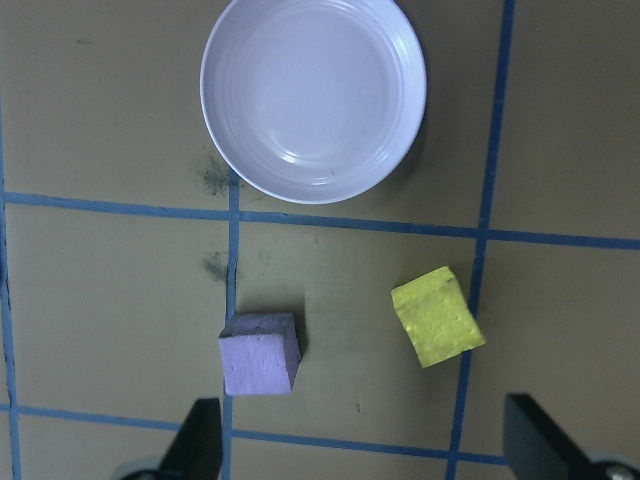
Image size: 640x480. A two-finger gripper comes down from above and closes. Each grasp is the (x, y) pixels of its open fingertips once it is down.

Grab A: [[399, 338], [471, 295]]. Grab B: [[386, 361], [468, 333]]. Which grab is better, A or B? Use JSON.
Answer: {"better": "A", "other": "finger_hits_object"}

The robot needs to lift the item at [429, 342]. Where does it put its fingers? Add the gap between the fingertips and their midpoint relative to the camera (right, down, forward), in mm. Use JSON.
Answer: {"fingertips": [[395, 330], [473, 296]], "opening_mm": 78, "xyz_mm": [100, 71, 428]}

